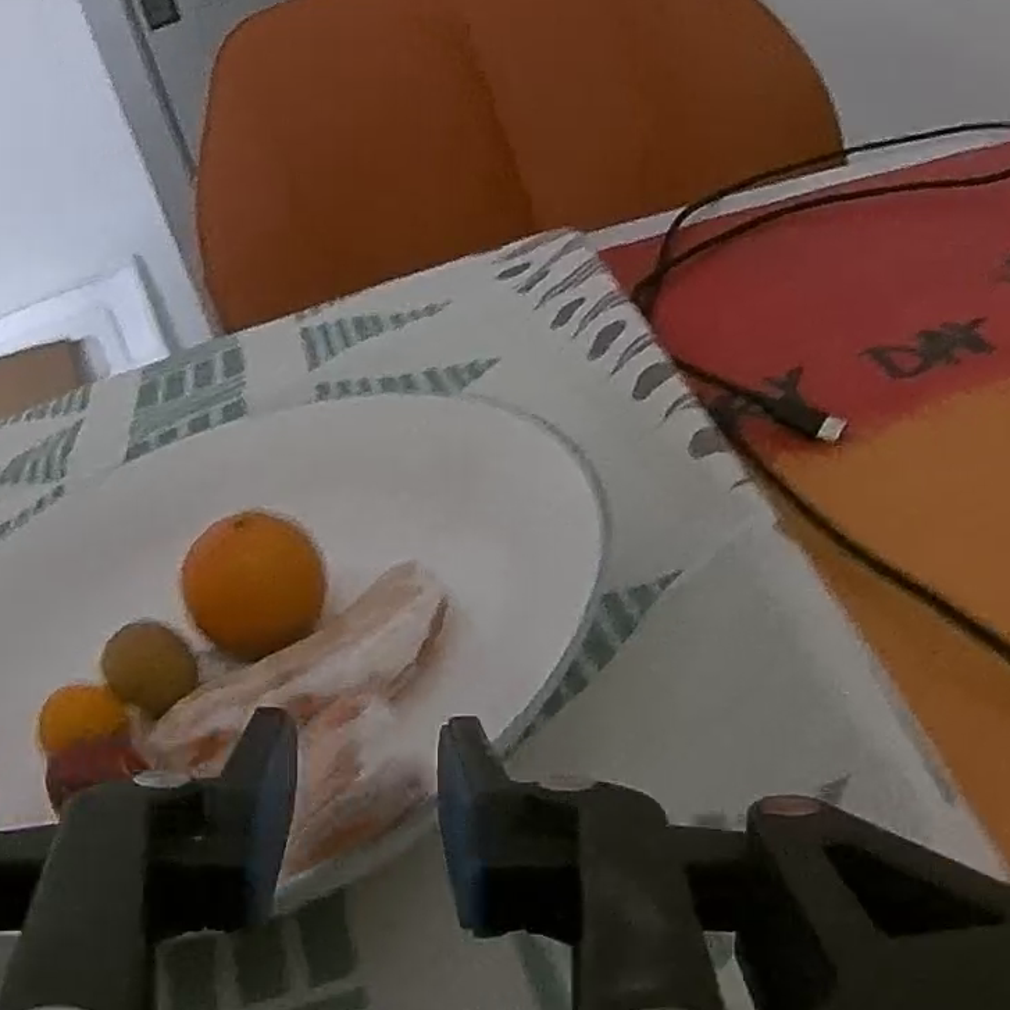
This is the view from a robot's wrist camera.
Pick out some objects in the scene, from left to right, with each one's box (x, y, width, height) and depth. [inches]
- orange fruit: [38, 684, 93, 70]; 10.0 in
- brown round fruit: [100, 621, 100, 99]; 10.5 in
- orange fruit: [181, 511, 145, 150]; 10.7 in

